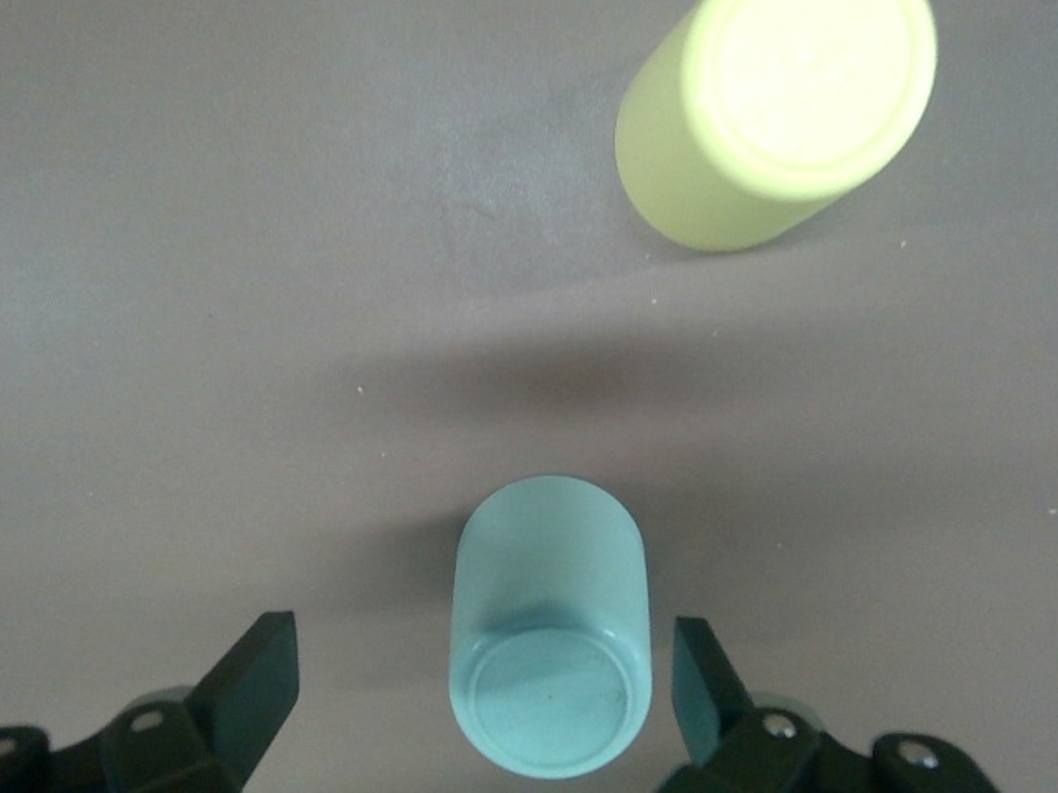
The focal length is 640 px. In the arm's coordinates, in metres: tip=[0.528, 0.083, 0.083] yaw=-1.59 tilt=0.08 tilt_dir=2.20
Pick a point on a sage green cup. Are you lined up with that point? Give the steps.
Sage green cup: at (549, 645)
Where the gripper would land: (496, 606)
Error right in the image: about 0.015 m
Error up in the image: about -0.007 m
Image right, in the arm's axes = (cos(yaw), sin(yaw)) = (cos(-1.59), sin(-1.59)) = (-0.019, -1.000)
Image up, in the arm's axes = (-sin(yaw), cos(yaw)) = (1.000, -0.019)
Move = error right * image right + error up * image up = 0.015 * (-0.019, -1.000) + (-0.007) * (1.000, -0.019) = (-0.007, -0.015) m
Goal = tip + move = (0.528, 0.083) + (-0.007, -0.015) = (0.521, 0.068) m
Length of the move = sqrt((-0.007)^2 + (-0.015)^2) = 0.017 m
Lined up (within 0.02 m)? 0.017 < 0.02, so yes
